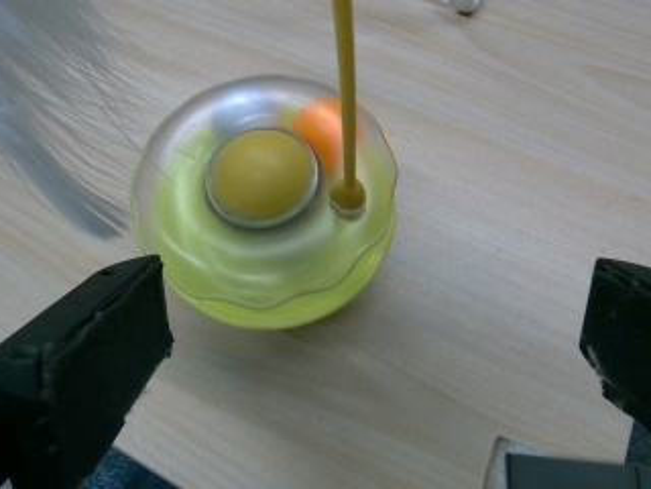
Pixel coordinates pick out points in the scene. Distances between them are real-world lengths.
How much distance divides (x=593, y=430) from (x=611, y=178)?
111mm

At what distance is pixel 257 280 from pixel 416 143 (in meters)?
0.12

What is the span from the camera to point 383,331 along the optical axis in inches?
6.90

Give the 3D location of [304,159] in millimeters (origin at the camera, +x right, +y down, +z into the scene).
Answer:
(-6, -26, 135)

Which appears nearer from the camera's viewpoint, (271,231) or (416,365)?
(271,231)

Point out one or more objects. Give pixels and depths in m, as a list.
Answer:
- orange ball (320, 123): 0.146 m
- yellow ball (263, 176): 0.132 m

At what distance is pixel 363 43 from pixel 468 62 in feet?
0.18

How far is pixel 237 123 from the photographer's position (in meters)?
0.15

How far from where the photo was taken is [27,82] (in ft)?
0.76

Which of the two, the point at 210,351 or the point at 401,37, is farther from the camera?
the point at 401,37

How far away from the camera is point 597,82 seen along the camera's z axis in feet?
0.72

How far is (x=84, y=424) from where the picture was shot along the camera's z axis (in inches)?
2.56

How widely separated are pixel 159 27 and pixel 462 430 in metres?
0.25

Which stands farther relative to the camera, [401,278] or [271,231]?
[401,278]

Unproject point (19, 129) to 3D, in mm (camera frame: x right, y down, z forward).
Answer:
(-152, -57, 220)

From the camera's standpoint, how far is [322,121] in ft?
0.48

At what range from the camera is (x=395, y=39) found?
0.23 m

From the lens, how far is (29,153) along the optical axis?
0.21 m
